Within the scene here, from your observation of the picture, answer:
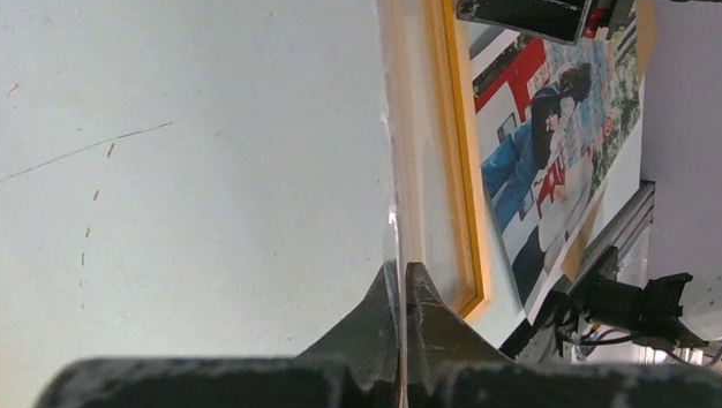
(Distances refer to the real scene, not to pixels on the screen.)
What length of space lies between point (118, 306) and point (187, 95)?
96 millimetres

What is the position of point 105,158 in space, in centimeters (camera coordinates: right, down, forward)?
(-10.2, -1.8, 21.0)

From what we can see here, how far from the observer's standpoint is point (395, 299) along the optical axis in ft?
0.359

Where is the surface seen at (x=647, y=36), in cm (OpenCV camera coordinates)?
(40.4, -23.7, 66.1)

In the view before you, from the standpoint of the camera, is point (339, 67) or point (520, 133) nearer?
point (339, 67)

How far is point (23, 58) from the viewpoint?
0.612ft

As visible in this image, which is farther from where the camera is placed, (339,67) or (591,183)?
(591,183)

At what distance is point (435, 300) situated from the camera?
0.110 m

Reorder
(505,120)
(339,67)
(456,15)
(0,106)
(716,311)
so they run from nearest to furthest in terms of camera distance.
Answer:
(0,106) < (339,67) < (456,15) < (505,120) < (716,311)

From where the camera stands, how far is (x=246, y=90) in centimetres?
24.8

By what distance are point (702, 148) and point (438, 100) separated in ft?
2.123

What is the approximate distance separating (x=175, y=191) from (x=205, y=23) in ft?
0.251

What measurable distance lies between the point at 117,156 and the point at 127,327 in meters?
0.075

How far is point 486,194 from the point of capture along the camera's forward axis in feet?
1.363

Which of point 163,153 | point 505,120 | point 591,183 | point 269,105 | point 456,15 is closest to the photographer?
point 163,153

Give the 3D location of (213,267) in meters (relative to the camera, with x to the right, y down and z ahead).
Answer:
(-0.071, 0.031, 0.251)

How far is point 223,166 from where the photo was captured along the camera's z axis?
0.808ft

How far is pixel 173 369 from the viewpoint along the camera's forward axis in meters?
0.035

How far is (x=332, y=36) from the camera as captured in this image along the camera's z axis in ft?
0.917

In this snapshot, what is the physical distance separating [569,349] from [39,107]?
0.625 meters

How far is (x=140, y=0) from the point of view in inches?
8.24

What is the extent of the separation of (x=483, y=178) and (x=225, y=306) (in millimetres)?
238

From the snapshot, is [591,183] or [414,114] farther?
[591,183]
